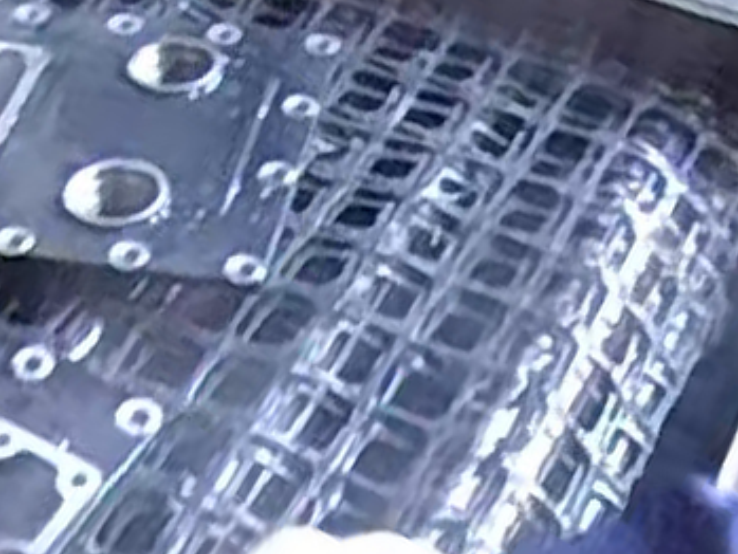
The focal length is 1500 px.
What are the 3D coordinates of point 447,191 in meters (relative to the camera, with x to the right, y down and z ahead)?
(0.042, -0.045, 0.800)

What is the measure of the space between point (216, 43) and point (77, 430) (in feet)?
0.939

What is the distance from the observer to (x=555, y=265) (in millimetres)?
759

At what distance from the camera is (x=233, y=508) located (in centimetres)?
64.7

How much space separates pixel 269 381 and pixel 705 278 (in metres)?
0.267

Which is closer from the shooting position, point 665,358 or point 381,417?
point 381,417

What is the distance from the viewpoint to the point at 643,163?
816 millimetres

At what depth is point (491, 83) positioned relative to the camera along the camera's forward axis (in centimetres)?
86.1

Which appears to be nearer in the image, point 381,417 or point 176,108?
point 381,417

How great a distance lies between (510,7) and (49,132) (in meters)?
0.282

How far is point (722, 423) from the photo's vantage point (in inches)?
33.14

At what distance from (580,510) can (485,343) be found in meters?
0.093

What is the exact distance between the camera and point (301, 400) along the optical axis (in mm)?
691

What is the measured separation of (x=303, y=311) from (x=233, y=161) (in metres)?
0.092

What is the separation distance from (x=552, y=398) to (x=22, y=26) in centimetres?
38.0

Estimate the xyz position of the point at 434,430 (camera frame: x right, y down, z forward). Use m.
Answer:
(0.031, 0.071, 0.693)

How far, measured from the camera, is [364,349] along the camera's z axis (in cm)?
71.9

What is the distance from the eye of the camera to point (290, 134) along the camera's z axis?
792 mm

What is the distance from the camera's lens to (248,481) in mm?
659

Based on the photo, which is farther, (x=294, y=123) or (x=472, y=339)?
(x=294, y=123)

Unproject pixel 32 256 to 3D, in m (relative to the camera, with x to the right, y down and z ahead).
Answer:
(-0.163, -0.009, 0.726)
